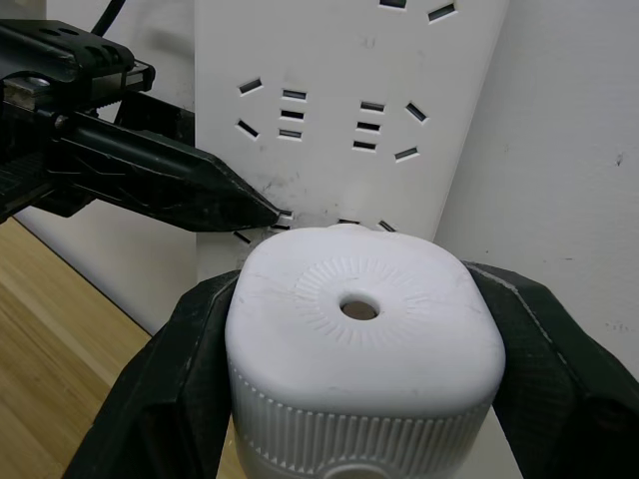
Input: Please report the distance between the lens and the heater at x=361, y=344. Use millimeters. No need to be exact. Number only.
Output: 71
Input: Distance from the point at x=32, y=36 to the heater at x=361, y=344? Use millimeters. No need to be exact. Number only.
Output: 128
Input: Which has more distance from the camera: the point at x=134, y=295 or the point at x=108, y=156?
Output: point at x=134, y=295
